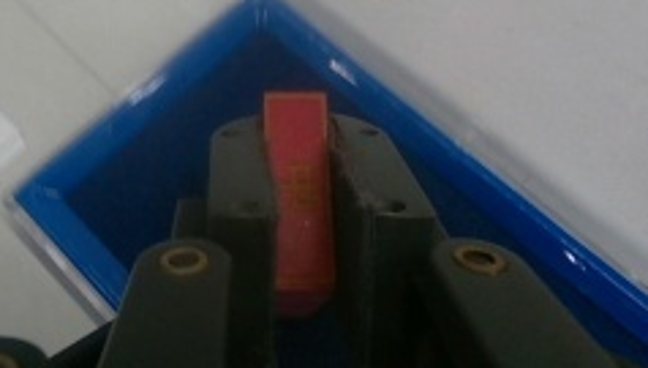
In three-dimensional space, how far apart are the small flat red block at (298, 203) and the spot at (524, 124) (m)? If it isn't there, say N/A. 0.095m
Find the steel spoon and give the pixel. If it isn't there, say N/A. N/A
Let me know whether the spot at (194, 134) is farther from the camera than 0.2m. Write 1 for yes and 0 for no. 0
